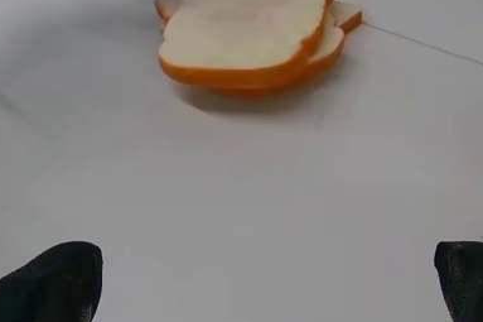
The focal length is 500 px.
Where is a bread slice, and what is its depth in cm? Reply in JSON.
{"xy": [246, 27], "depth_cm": 34.7}
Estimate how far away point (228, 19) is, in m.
0.357
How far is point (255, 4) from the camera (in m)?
0.364
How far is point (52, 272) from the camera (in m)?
0.085
